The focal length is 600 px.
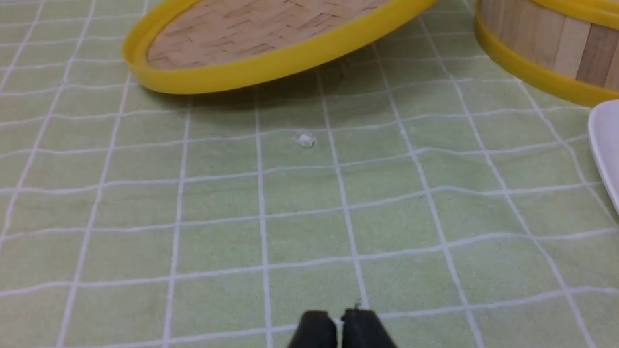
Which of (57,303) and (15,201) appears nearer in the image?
(57,303)

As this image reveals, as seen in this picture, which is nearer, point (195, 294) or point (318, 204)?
point (195, 294)

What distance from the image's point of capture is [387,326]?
278mm

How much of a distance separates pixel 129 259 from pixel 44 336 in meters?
0.056

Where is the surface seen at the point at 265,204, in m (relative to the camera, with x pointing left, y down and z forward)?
(0.025, 0.017, 0.349)

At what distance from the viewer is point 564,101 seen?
0.414 metres

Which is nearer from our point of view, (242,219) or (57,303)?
(57,303)

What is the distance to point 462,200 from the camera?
1.118ft

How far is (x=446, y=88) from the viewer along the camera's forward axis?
16.98 inches

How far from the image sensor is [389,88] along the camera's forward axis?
0.438m

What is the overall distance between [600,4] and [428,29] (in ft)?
0.509

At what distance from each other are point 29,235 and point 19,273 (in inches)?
1.09

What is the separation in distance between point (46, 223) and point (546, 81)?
1.092 feet

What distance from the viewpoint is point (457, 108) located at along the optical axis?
0.413 meters

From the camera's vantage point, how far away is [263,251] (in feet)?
1.047

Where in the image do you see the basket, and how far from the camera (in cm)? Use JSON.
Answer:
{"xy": [592, 49], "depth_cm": 38.7}

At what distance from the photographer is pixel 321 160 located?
37.8cm

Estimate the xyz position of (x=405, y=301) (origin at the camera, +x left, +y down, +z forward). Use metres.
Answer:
(-0.046, 0.061, 0.288)
